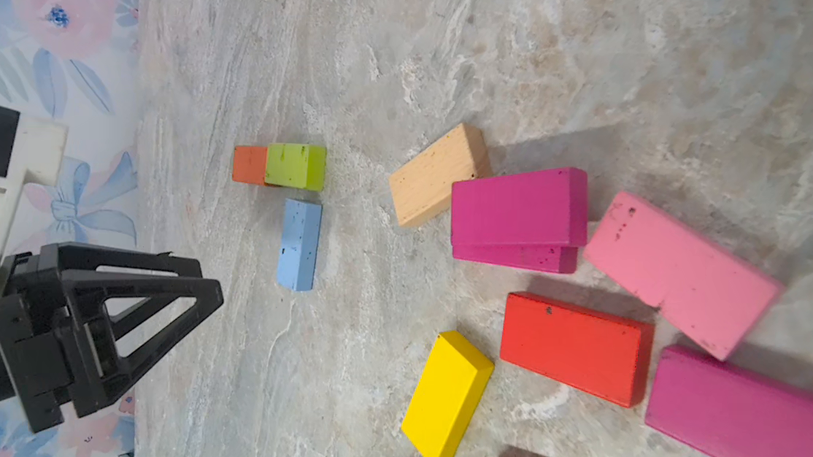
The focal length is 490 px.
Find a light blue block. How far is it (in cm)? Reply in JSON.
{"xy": [299, 212], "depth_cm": 35.4}
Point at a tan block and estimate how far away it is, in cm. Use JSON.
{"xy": [455, 157], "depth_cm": 25.1}
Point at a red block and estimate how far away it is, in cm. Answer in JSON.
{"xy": [591, 349], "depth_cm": 19.8}
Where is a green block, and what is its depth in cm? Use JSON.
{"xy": [295, 160], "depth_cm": 35.8}
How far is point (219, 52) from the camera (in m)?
0.492
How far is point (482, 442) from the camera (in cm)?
25.5
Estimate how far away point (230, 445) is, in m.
0.460
